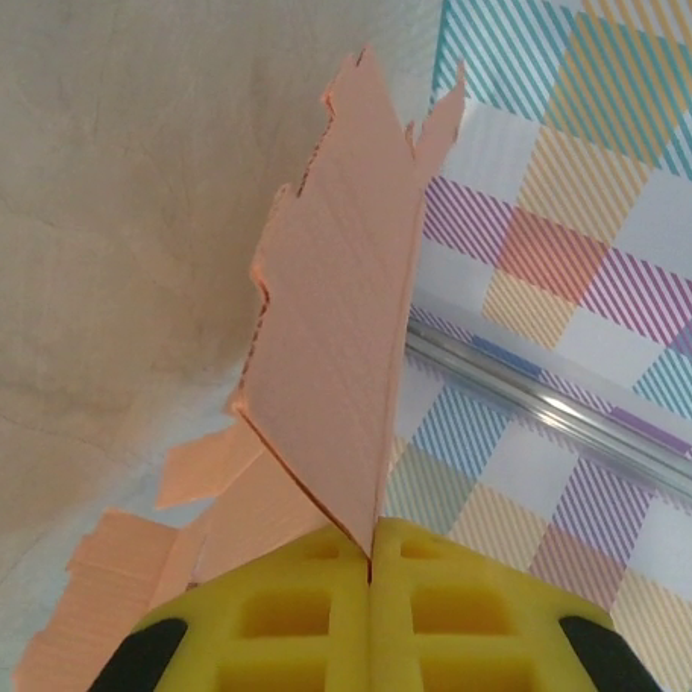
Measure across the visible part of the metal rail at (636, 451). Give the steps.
True span ~ 5.0 cm
Endpoints: (625, 474), (645, 437)
Apparent span = sqrt((645 - 625)**2 + (474 - 437)**2) = 42 px
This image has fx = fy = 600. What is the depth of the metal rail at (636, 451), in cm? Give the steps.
Distance = focal length * true span / apparent span = 600 * 5.0 / 42 = 71.4 cm
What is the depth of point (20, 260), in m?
0.189
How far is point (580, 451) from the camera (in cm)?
69.5
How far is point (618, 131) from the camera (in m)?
0.419
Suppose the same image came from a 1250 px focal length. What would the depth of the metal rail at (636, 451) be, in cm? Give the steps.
Distance = focal length * true span / apparent span = 1250 * 5.0 / 42 = 148.8 cm
